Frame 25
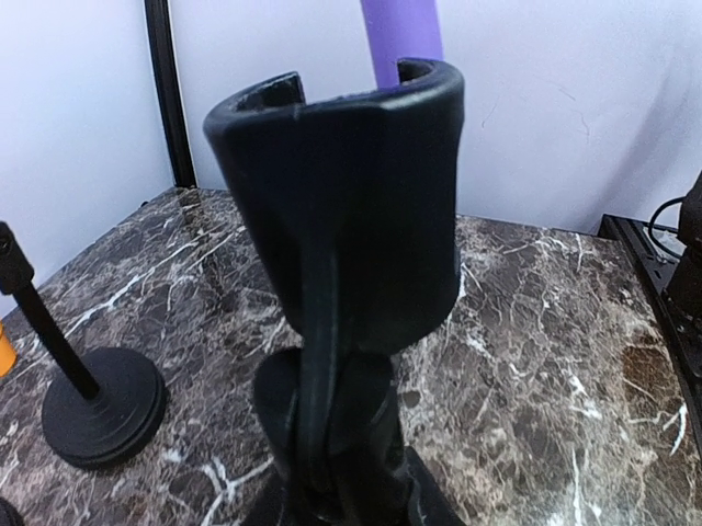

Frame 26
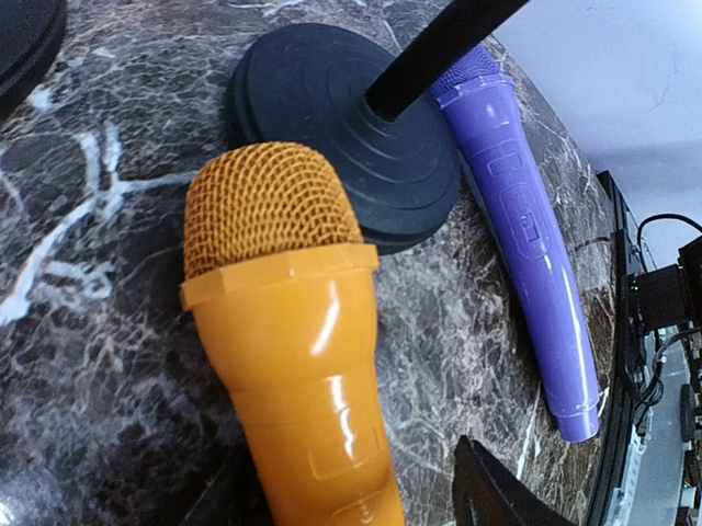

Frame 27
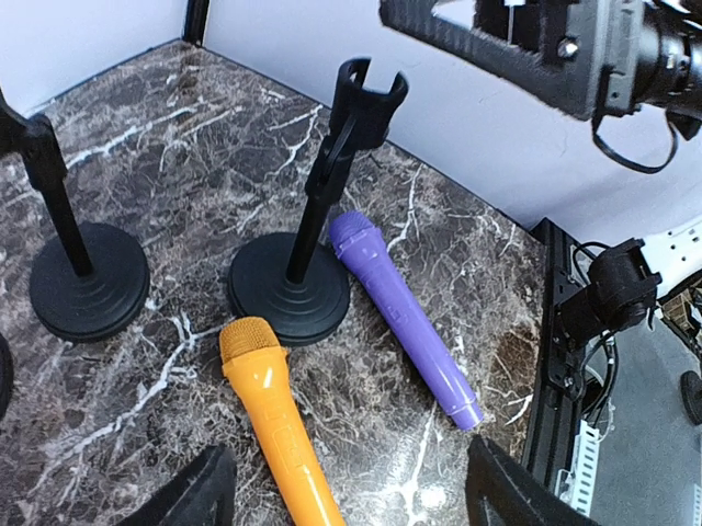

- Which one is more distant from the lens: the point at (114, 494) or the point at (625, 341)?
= point at (625, 341)
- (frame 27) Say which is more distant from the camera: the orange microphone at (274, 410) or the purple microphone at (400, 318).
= purple microphone
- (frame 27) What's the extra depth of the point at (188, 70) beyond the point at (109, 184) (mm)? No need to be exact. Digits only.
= 152
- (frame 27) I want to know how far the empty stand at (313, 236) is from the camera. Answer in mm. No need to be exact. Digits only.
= 267
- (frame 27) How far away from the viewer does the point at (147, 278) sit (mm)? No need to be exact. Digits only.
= 292
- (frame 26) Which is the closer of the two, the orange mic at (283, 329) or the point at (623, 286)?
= orange mic at (283, 329)
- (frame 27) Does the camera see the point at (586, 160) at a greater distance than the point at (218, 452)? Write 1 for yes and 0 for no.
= 1
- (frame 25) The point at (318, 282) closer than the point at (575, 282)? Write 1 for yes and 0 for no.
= 1
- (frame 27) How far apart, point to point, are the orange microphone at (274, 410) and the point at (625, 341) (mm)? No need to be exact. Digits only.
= 560
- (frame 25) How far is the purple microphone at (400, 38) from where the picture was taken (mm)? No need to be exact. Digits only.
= 132
